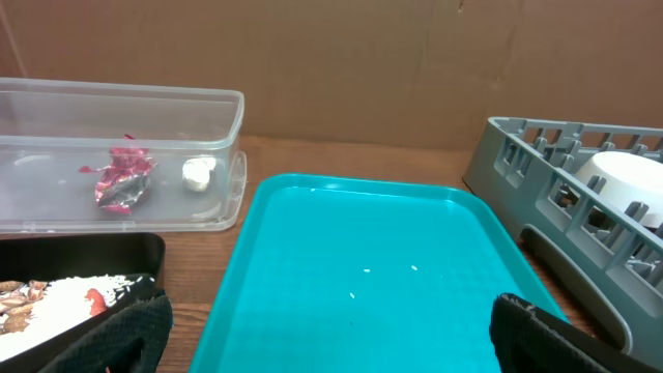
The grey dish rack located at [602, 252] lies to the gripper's right.
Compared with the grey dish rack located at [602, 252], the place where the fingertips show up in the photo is lower.
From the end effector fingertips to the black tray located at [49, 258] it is 30.4 cm.
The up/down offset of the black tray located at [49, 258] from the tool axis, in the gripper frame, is 10.6 cm down.
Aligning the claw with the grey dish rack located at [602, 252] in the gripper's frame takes 24.7 cm to the right and 11.5 cm down.
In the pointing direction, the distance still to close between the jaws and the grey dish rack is 17.7 cm.
